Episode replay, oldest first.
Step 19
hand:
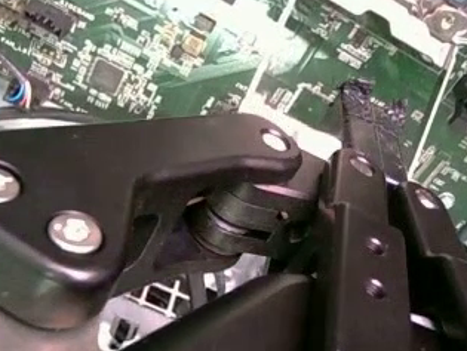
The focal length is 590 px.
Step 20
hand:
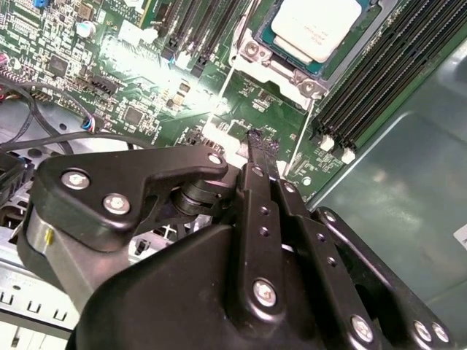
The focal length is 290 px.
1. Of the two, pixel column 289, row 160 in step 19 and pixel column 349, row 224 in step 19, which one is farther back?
pixel column 289, row 160 in step 19
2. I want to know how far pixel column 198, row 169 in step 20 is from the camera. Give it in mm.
105 mm
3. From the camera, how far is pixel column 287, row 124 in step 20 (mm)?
218 mm
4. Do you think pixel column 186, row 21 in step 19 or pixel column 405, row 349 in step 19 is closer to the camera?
pixel column 405, row 349 in step 19
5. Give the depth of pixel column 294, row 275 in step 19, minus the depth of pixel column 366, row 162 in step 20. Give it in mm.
-127 mm
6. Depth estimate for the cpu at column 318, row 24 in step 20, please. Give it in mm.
174 mm
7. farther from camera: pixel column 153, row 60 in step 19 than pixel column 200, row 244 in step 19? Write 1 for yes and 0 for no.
1
